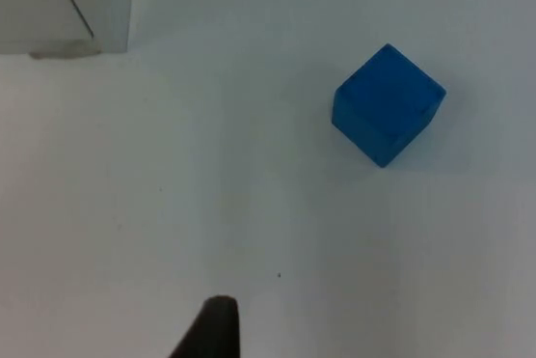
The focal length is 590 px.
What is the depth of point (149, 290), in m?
0.38
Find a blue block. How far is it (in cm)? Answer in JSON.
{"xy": [388, 101], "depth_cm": 35.4}
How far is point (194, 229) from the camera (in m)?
0.39
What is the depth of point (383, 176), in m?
0.39
